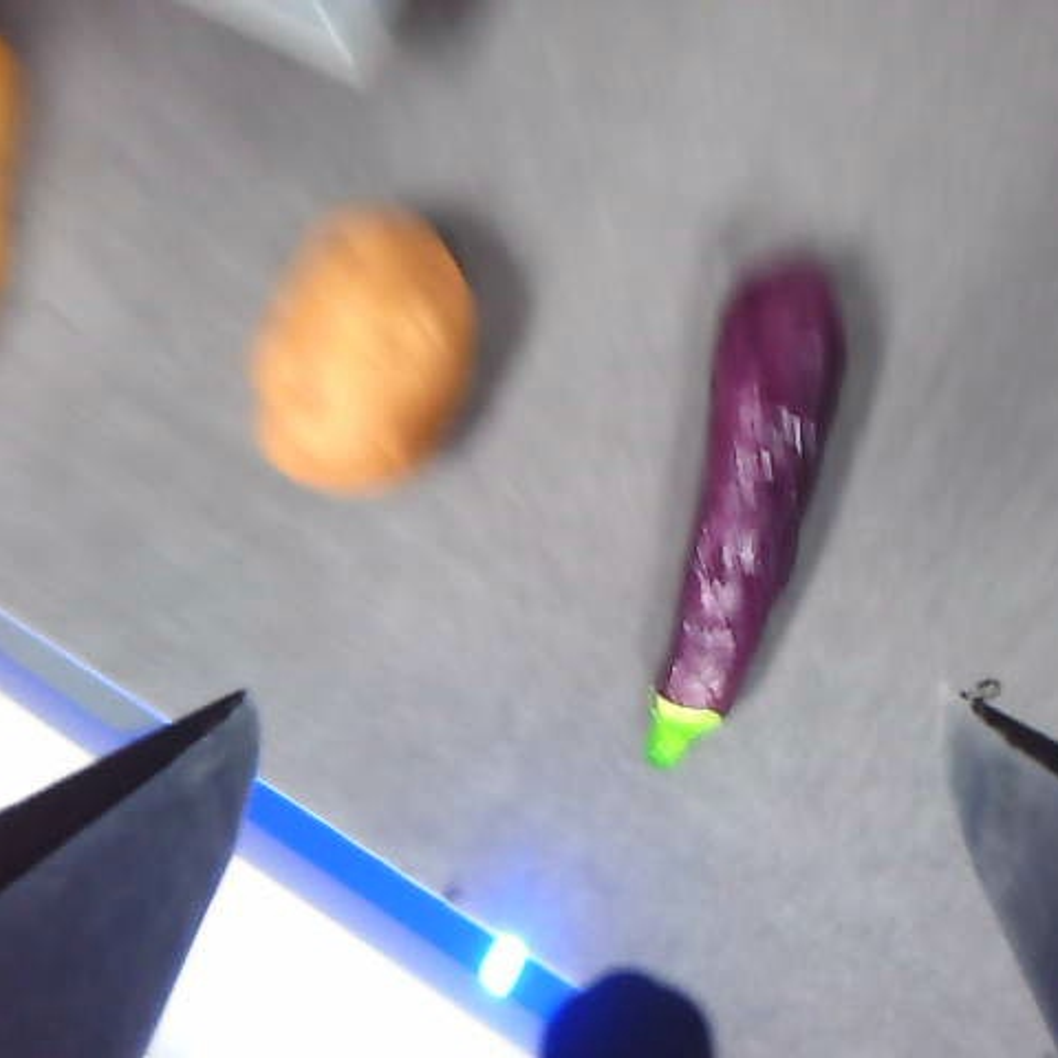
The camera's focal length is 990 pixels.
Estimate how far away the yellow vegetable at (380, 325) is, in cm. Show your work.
Actual size ≈ 9.3 cm
Endpoints: (309, 486), (425, 224)
Apparent size = sqrt((425 - 309)^2 + (486 - 224)^2) = 287 px
Distance from the camera = focal length * actual size / apparent size = 990 * 9.3 / 287 = 32.1 cm
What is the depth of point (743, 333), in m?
0.301
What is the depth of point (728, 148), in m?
0.332
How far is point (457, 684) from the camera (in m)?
0.364
